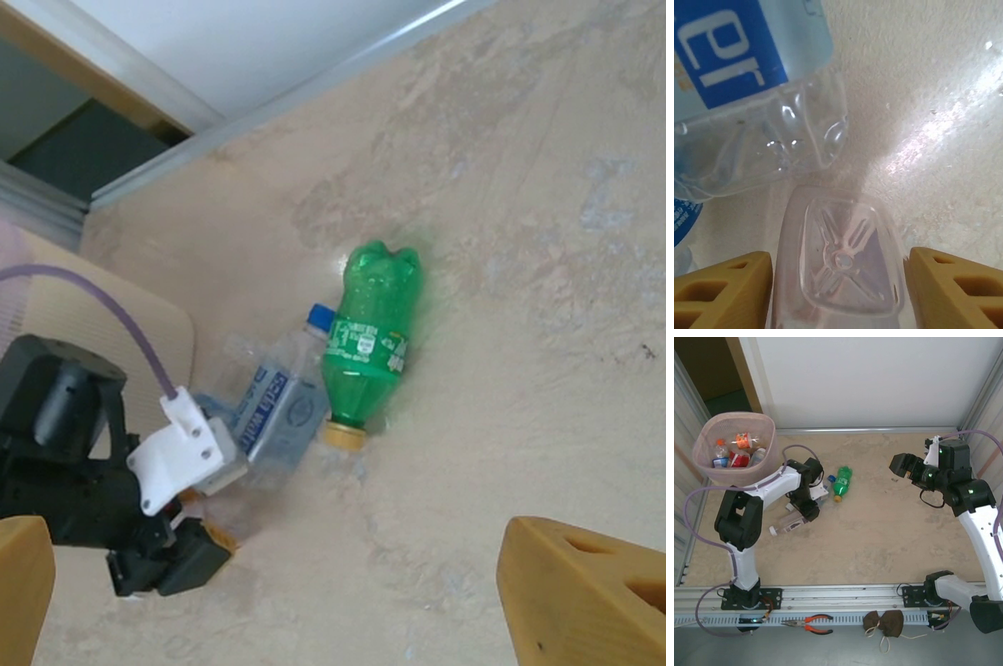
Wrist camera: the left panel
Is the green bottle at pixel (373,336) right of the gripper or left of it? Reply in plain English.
For the green bottle at pixel (373,336), it's right.
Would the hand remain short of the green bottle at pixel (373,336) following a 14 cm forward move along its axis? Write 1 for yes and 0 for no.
1
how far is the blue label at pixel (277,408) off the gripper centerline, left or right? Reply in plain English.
For the blue label at pixel (277,408): 0.1 cm right.
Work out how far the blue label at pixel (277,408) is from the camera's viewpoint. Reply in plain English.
Estimated at 45.1 cm.
